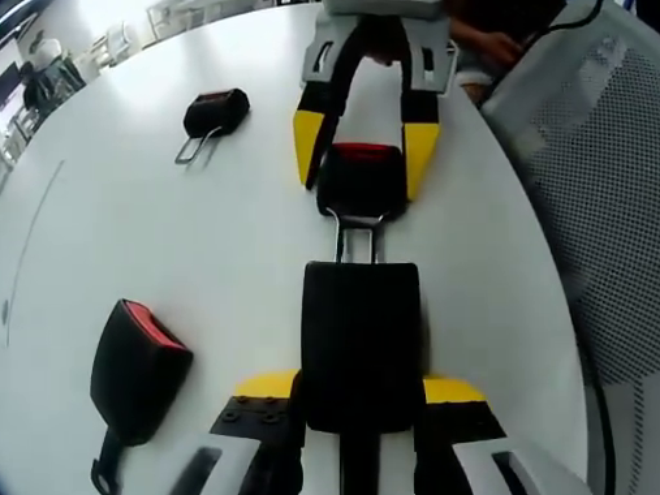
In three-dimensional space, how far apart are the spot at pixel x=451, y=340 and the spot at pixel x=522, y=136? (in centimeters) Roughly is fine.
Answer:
approximately 19 cm
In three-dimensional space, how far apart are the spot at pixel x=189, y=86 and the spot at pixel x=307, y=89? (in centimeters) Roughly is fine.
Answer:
approximately 22 cm
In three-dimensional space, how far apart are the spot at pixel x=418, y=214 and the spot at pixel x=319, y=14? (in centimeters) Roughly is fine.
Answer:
approximately 16 cm
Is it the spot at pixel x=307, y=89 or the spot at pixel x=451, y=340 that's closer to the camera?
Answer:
the spot at pixel x=451, y=340
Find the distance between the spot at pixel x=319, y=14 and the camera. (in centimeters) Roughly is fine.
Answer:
approximately 15 cm
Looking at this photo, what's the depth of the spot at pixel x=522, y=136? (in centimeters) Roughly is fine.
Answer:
approximately 18 cm
